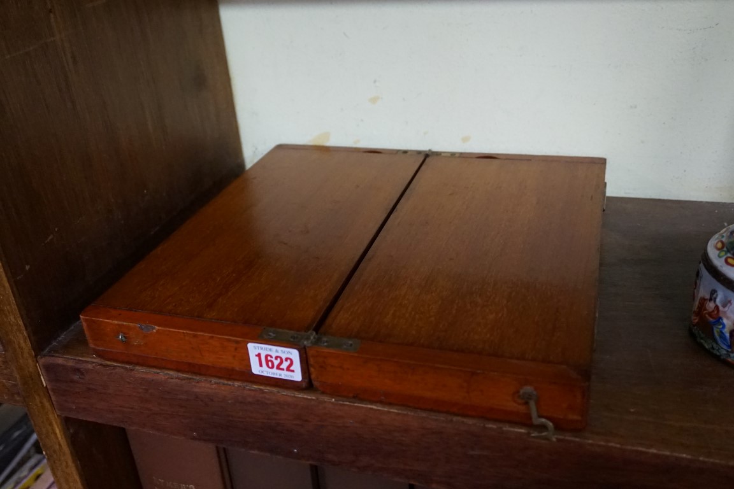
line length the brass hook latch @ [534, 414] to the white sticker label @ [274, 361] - 0.172 m
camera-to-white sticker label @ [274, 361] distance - 0.647 m
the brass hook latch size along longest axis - 0.037 m
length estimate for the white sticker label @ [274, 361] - 0.037 m
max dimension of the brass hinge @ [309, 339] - 0.065 m
